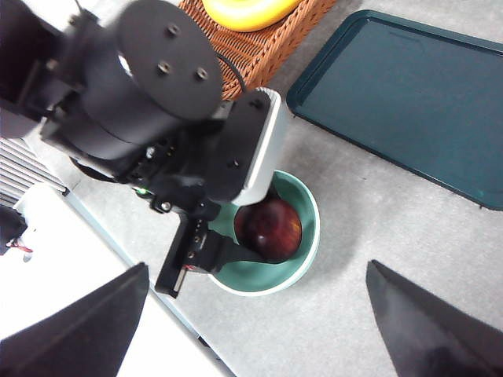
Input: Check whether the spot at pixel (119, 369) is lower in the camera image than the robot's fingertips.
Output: yep
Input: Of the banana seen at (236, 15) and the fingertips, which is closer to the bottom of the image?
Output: the fingertips
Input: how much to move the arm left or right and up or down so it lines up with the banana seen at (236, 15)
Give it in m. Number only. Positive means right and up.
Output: (-0.027, 0.113)
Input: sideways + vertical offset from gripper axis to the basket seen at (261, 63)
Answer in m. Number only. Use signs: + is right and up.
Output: (0.004, 0.058)
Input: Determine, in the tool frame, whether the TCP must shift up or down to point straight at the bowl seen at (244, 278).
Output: down
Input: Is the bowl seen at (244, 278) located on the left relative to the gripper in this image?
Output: yep
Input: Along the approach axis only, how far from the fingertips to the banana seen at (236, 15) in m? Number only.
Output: 0.408
